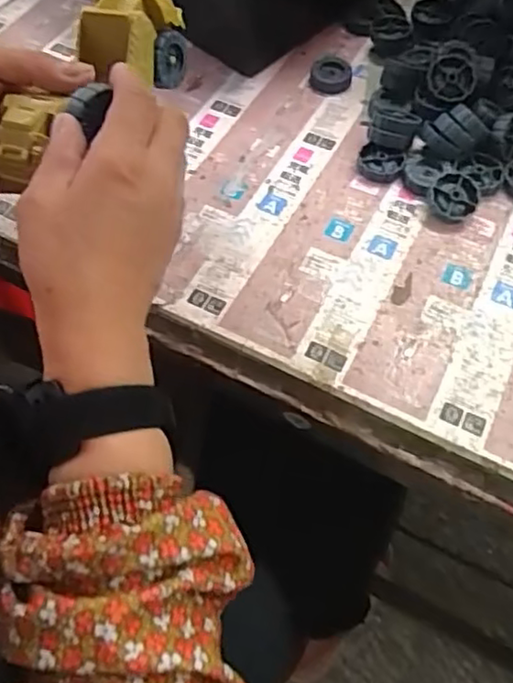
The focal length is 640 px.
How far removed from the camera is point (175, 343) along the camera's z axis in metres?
0.470

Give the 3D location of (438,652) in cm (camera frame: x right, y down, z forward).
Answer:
(26.4, 44.6, 99.0)

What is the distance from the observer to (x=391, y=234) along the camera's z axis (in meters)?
0.491

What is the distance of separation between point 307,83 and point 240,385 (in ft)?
1.011

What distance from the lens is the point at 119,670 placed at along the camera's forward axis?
0.258 metres

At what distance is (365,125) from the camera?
1.817 ft

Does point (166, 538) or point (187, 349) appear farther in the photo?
point (187, 349)

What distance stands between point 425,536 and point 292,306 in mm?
723

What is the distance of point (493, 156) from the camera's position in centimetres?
50.9

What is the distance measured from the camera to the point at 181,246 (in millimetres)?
491

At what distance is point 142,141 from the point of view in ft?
1.029

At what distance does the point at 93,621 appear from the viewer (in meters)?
0.259

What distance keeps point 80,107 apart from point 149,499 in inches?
8.44

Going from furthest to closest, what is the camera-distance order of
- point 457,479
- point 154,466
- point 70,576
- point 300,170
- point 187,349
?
point 300,170
point 187,349
point 457,479
point 154,466
point 70,576

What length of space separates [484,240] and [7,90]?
0.352 m

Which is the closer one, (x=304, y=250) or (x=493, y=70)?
(x=304, y=250)

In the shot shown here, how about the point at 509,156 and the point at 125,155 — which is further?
the point at 509,156

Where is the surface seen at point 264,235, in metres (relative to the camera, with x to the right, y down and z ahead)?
(0.006, -0.084, 0.495)

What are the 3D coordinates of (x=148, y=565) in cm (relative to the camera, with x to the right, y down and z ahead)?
(-4.4, 9.0, 27.5)

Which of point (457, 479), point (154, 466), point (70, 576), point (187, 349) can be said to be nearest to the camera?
point (70, 576)

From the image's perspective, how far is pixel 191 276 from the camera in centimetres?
47.8

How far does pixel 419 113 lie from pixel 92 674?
464 millimetres
